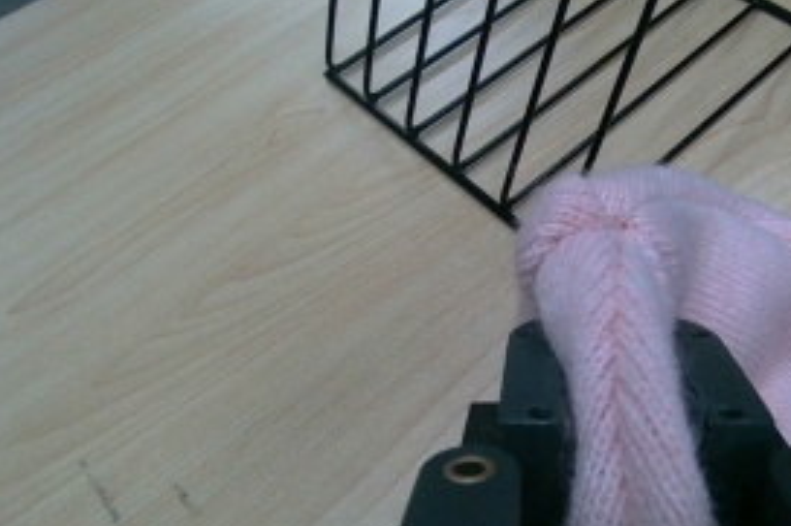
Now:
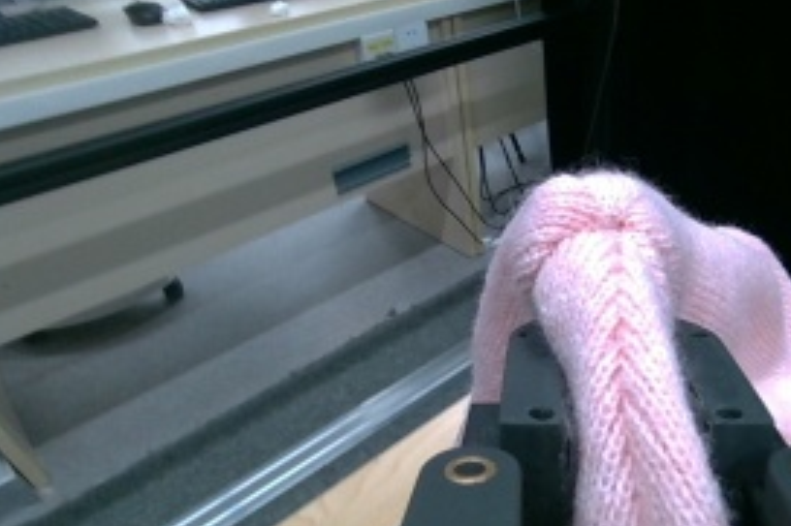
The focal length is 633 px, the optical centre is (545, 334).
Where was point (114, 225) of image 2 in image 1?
out of view
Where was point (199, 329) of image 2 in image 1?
out of view
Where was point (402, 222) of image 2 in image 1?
out of view
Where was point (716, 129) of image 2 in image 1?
out of view
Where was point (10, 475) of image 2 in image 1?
out of view
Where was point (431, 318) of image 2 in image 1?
out of view
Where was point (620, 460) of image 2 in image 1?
moved
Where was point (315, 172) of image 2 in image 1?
out of view
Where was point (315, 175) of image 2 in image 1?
out of view
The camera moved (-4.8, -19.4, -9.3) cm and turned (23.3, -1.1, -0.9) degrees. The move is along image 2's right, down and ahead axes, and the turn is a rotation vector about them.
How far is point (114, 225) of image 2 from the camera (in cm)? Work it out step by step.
Same point in image 1: out of view, so can't triangulate
Depth by eye ≈ 116.7 cm
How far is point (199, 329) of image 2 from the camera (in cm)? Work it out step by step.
Same point in image 1: out of view, so can't triangulate
Depth by eye ≈ 164.3 cm
